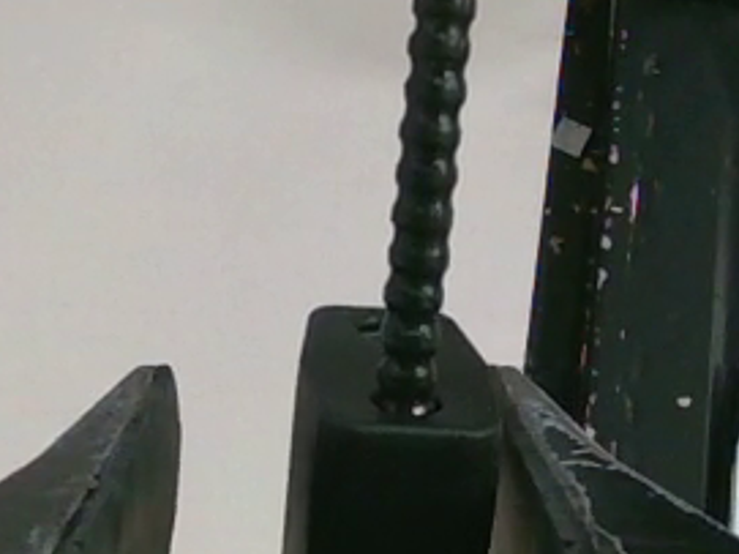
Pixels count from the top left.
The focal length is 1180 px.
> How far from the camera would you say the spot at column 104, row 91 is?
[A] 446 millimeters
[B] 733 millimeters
[A]
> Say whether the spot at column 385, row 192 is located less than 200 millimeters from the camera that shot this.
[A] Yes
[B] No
[B]
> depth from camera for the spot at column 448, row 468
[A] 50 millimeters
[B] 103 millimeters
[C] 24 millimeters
[B]
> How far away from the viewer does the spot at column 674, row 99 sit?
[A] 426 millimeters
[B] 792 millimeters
[A]
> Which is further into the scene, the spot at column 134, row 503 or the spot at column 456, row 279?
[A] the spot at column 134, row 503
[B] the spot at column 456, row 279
[B]
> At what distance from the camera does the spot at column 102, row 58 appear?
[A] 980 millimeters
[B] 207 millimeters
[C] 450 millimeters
[C]
